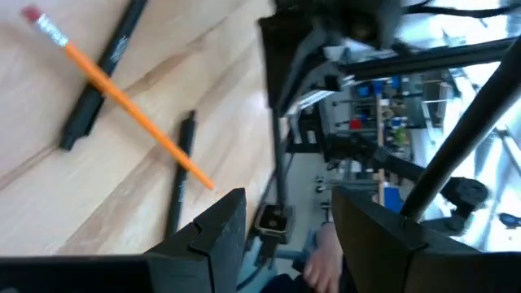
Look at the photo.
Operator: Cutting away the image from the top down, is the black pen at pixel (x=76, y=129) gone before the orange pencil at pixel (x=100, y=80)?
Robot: no
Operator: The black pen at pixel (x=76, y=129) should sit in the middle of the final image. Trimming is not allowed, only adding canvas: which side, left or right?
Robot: left
